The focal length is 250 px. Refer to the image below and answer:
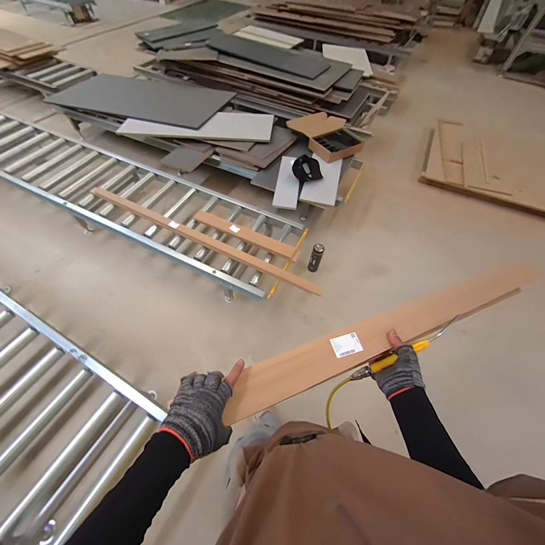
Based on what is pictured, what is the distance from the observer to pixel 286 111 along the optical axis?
2.17 m

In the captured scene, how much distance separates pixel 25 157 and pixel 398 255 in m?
2.62

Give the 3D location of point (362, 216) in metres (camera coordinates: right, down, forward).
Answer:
(0.635, -0.392, 1.751)

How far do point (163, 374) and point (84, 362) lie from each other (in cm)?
36.4

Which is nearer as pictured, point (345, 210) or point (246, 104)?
point (345, 210)

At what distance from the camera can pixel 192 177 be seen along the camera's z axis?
192.0cm

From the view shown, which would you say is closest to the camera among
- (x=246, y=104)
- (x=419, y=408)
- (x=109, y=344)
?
(x=419, y=408)

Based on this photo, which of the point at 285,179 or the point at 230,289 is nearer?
the point at 230,289

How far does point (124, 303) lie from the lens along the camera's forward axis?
4.751 feet

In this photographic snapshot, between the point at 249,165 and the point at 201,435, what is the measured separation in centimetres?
168.0

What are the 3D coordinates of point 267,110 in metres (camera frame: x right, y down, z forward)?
(-0.046, -1.447, 2.228)

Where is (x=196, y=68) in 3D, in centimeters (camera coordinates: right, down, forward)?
(-67.1, -181.8, 221.9)

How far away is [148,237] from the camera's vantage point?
4.639ft

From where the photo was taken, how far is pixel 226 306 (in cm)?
146.5

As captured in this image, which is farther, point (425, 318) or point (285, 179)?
point (285, 179)

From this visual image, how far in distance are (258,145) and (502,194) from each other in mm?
1978

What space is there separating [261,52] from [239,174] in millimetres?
1122

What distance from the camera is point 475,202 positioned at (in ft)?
6.48

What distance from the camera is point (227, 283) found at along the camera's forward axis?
53.67 inches

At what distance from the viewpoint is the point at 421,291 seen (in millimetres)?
1490

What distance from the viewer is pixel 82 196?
1.60 m

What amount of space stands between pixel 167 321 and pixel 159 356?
7.94 inches

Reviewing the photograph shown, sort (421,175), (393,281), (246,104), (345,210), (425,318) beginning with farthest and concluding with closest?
(246,104) → (421,175) → (345,210) → (393,281) → (425,318)
